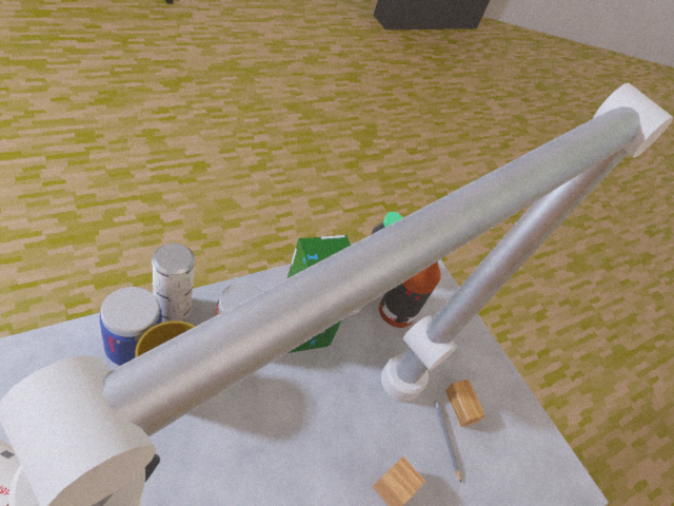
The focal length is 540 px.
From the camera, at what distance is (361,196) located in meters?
2.291

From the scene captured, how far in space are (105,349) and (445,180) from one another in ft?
6.511

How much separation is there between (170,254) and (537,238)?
47.1 centimetres

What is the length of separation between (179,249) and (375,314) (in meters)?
0.345

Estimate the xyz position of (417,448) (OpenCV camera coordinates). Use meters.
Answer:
(0.119, 0.288, 0.789)

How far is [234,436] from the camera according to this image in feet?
2.431

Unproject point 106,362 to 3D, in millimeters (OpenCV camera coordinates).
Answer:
(-314, 149, 766)

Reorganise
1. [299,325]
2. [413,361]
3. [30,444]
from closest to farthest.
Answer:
[30,444] → [299,325] → [413,361]

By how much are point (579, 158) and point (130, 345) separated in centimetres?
57.8

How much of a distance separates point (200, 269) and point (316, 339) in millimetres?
1137

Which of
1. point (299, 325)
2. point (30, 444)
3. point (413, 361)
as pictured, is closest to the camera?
point (30, 444)

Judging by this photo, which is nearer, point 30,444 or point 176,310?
point 30,444

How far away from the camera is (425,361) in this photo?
2.408 feet

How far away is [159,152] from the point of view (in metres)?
2.168

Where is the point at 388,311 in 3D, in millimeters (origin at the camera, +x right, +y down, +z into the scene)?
(86, 97, 897)

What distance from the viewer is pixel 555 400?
188.3 cm

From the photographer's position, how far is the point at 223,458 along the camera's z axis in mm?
721

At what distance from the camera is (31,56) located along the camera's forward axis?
232.9 cm

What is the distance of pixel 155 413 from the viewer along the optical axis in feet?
0.921

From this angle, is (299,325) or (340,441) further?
(340,441)

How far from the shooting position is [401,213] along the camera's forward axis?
2287 mm

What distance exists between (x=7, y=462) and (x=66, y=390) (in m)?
0.228
